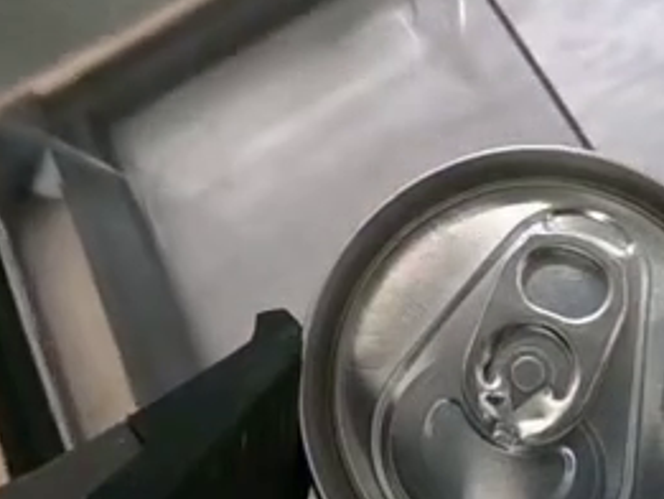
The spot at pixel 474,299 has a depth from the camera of ten centimetres.
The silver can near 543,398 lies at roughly nine centimetres from the camera.
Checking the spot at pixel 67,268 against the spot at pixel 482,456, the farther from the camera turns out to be the spot at pixel 67,268.
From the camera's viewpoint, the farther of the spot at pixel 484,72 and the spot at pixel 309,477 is the spot at pixel 484,72.
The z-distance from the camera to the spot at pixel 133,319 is thirty-six centimetres.
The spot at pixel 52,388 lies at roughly thirty-six centimetres from the camera.
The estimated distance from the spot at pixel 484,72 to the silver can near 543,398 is twenty-six centimetres.
